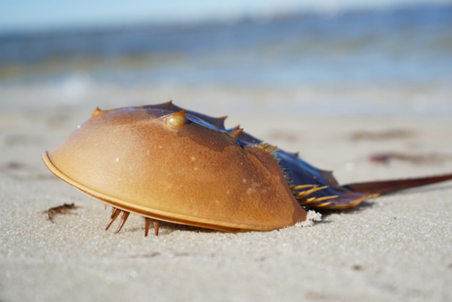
Camera distance of pixel (x=258, y=223)?
33.6 centimeters.
I need to know if the brown shell is closer than 20 centimeters to the camera. True or false?
False.
Is pixel (x=389, y=255) less than 70 centimeters away from where the picture was taken? True or false?
True.
I want to know how far pixel (x=272, y=198) is from the camera.
34.4 centimeters.
